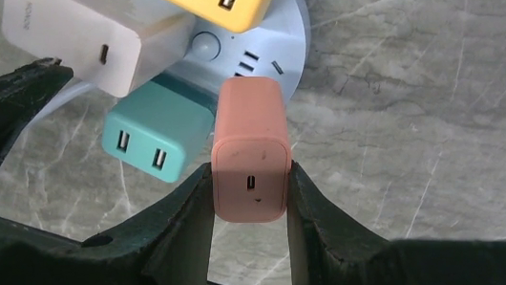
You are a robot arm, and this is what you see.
Can you estimate how long the salmon-pink charger plug is?
(A) 6 cm
(B) 3 cm
=> (A) 6 cm
What's the teal charger at (x=158, y=129)'s width?
(A) 4 cm
(B) 8 cm
=> (A) 4 cm
i wonder if the salmon-pink charger plug is wider than 4 cm
(A) Yes
(B) No
=> (B) No
depth from camera for the teal charger at (x=158, y=129)
(A) 28 cm
(B) 16 cm
(C) 49 cm
=> (B) 16 cm
